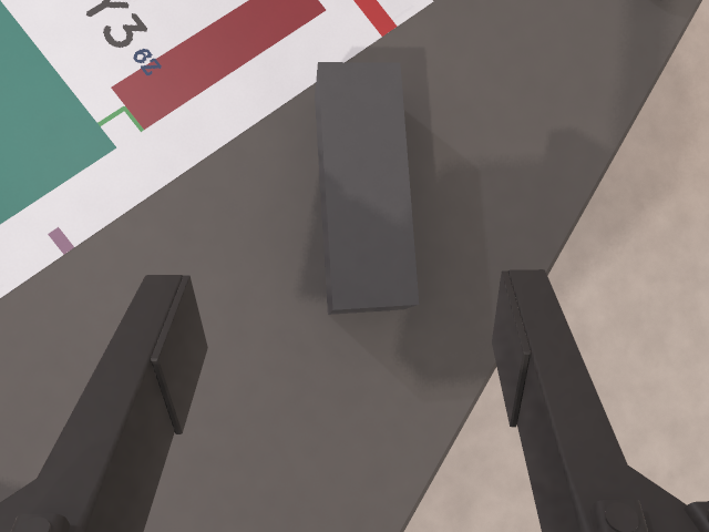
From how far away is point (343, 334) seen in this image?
0.232 meters

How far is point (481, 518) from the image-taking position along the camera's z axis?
37.26 inches

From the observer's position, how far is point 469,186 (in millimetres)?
245

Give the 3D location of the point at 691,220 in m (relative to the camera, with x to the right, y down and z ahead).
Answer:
(0.591, -0.081, 1.046)

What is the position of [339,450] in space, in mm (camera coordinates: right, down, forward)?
(-5, 67, 227)

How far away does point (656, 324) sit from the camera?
3.331ft

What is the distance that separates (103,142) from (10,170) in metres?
0.032

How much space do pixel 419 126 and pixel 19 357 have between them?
0.548 feet

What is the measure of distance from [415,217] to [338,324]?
5.1 centimetres

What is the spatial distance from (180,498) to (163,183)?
0.112 meters

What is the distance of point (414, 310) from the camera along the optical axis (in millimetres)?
236

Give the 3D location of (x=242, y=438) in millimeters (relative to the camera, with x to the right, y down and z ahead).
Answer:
(-40, 61, 224)

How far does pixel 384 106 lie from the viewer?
8.42 inches

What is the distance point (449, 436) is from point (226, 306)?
9.6 cm

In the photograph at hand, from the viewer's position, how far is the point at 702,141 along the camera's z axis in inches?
42.05

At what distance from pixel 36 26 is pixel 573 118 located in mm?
210

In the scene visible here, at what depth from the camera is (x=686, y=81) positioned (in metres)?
1.080

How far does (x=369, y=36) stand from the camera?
0.814 feet
